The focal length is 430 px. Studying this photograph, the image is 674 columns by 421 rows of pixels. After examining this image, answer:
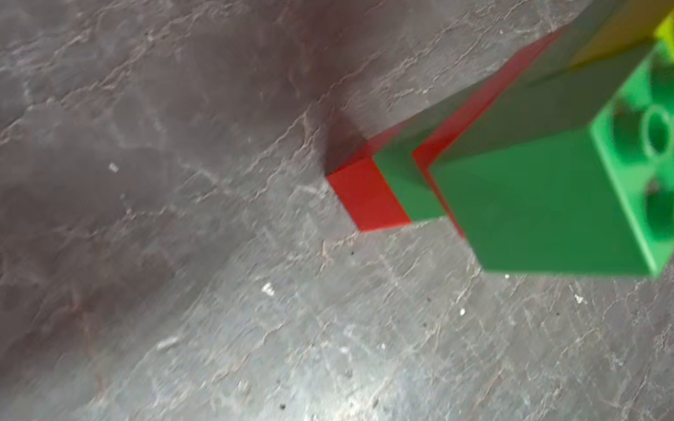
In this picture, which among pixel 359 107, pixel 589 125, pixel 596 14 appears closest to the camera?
pixel 589 125

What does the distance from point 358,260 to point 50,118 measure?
0.14 metres

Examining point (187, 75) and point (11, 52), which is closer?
point (11, 52)

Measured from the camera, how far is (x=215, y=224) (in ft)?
0.59

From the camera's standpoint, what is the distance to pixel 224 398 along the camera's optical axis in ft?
0.57

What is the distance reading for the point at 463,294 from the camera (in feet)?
0.81

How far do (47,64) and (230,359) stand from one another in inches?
5.16

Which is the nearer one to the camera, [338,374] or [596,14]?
[596,14]

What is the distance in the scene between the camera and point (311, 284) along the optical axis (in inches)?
7.91

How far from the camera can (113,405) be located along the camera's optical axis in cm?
15.2

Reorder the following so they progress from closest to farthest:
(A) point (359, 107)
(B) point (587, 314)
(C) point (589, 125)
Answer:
(C) point (589, 125), (A) point (359, 107), (B) point (587, 314)

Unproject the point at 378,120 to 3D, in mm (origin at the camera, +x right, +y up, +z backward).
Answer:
(19, 42, -232)

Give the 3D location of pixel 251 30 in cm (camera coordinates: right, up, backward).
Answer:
(-4.1, 7.6, -20.2)

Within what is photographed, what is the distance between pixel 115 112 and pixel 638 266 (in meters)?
0.17

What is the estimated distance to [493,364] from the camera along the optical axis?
25.1 centimetres

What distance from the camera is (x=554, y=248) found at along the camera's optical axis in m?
0.10

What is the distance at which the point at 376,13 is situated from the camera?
0.788ft

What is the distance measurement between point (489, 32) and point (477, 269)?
13.2 centimetres

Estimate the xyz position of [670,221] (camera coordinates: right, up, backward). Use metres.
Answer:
(0.058, -0.002, -0.086)

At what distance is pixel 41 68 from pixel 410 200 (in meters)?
0.15

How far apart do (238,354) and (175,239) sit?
0.173 feet

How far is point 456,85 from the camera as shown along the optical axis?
263 millimetres
